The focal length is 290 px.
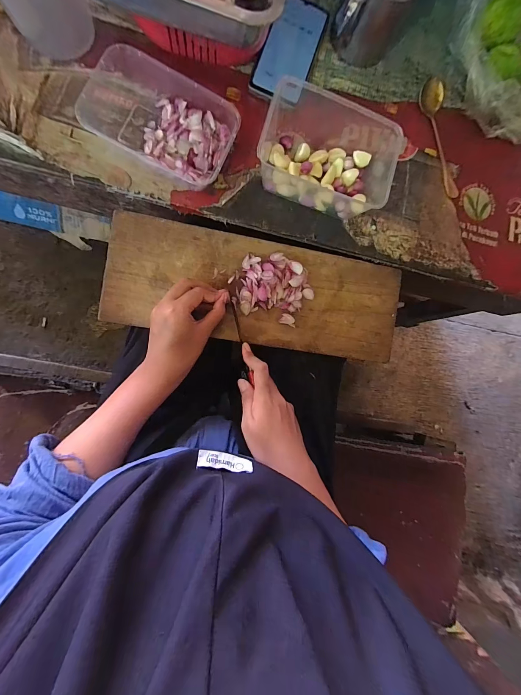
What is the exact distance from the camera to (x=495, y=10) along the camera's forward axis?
42.2cm

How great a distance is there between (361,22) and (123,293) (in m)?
0.490

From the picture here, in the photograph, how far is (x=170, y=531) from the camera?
0.200 meters

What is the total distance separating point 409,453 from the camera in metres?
0.649

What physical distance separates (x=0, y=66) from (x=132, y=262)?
28.2 centimetres

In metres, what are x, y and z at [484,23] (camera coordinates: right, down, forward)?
(0.326, -0.472, 0.424)

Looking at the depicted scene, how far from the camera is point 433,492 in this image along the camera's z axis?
25.02 inches

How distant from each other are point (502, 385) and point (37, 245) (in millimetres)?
1831

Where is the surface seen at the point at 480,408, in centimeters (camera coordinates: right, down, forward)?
(90.0, 24.9, 119.1)

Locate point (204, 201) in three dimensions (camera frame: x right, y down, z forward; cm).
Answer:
(-7.7, -20.1, 40.2)

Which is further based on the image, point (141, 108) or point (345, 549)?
point (141, 108)

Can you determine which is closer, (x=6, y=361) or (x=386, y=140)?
(x=386, y=140)

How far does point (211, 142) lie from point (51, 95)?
0.693 ft

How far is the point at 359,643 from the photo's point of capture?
0.187 m

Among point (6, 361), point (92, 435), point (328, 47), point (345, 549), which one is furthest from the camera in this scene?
point (6, 361)

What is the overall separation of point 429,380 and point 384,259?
0.908 metres

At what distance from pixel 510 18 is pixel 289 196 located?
0.425 meters

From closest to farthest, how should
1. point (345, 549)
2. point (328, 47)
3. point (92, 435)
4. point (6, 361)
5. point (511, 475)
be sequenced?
point (345, 549) < point (92, 435) < point (328, 47) < point (6, 361) < point (511, 475)

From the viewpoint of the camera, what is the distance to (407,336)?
1.160 m

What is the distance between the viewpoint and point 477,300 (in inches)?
26.73

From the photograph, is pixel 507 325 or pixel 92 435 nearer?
pixel 92 435

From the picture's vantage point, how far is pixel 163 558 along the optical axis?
0.183 meters

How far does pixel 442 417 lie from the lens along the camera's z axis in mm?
1162
